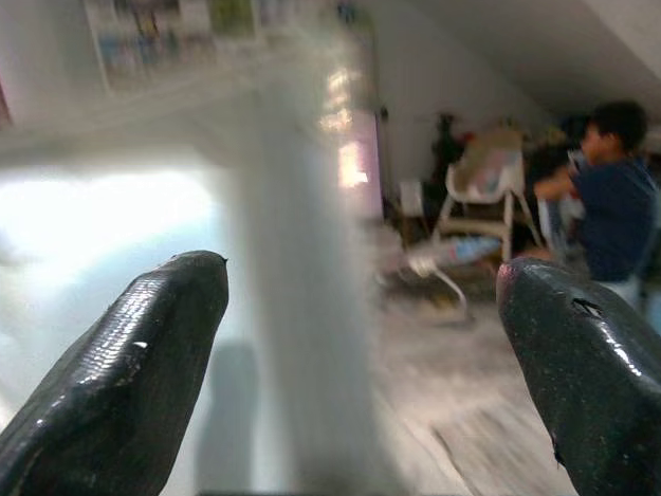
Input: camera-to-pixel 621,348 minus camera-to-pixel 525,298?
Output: -2.5 cm
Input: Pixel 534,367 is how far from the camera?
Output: 8.4 cm
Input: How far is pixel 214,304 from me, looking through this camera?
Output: 8.3 cm
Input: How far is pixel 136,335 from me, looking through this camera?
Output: 6.6 cm
